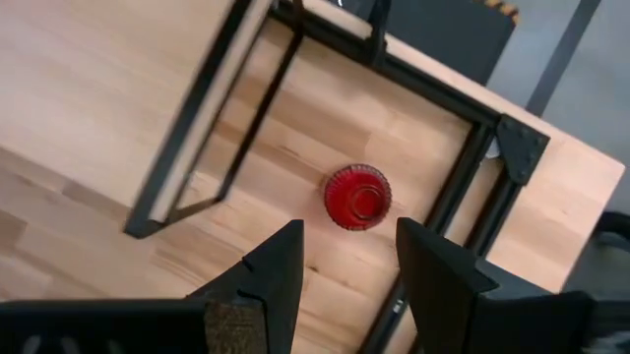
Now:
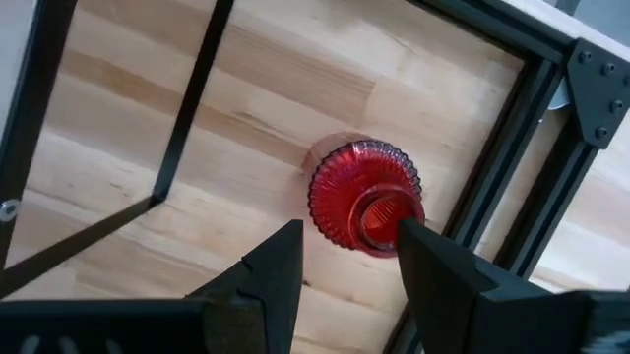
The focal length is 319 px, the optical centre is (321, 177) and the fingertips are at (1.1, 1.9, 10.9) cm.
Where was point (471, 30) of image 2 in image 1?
[435, 104]
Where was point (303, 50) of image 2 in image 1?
[325, 109]
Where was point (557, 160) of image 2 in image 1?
[495, 193]
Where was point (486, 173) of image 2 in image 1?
[445, 198]
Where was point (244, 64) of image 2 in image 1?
[287, 115]
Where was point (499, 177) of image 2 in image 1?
[453, 201]
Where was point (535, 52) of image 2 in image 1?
[475, 120]
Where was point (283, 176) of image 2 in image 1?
[305, 190]
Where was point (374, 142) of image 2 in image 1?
[365, 165]
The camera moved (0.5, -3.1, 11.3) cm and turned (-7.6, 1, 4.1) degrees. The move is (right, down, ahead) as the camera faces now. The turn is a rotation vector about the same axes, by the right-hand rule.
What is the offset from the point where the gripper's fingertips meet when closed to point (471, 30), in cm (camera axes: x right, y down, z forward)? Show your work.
Match in image 1: (435, 104)
Lens distortion: small
Without the rotation = (435, 104) rotated by (7.6, -1, -4.1) degrees = (426, 50)
Shift in x = 426 − 471 = -45 px
Pixels from centre = 426 − 321 = 105 px
Depth = (focal length × move right − pixels from centre × move ahead) ÷ shift = (319 × 0.5 − 105 × 11.3) ÷ (-45) = (159.5 − 1186.5) ÷ (-45) = -1027 ÷ (-45) = 22.8 cm
Right of the camera = (x − centre x) × depth ÷ focal length = (471 − 321) × 22.8 ÷ 319 = 10.7 cm
Down from the camera = (y − centre y) × depth ÷ focal length = (30 − 177) × 22.8 ÷ 319 = -10.5 cm
From the fingertips = (right, down, depth) − fingertips = (10.7, -10.5, 22.8) − (1.1, 1.9, 10.9) = (9.6, -12.4, 11.9) cm
Between the fingers? no
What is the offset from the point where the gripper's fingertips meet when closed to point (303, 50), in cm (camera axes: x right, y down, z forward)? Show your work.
Match in image 1: (325, 109)
Lens distortion: small
Without the rotation = (325, 109) rotated by (7.6, -1, -4.1) degrees = (313, 63)
Shift in y = 63 − 50 = 13 px
Pixels from centre = 63 − 177 = -114 px
Depth = (focal length × move down − pixels from centre × move ahead) ÷ shift = (319 × (-3.1) − (-114) × 11.3) ÷ 13 = (-988.9 − (-1288.2)) ÷ 13 = 299.3 ÷ 13 = 23.0 cm
Right of the camera = (x − centre x) × depth ÷ focal length = (303 − 321) × 23.0 ÷ 319 = -1.3 cm
Down from the camera = (y − centre y) × depth ÷ focal length = (50 − 177) × 23.0 ÷ 319 = -9.2 cm
From the fingertips = (right, down, depth) − fingertips = (-1.3, -9.2, 23.0) − (1.1, 1.9, 10.9) = (-2.4, -11.1, 12.1) cm
Between the fingers? no
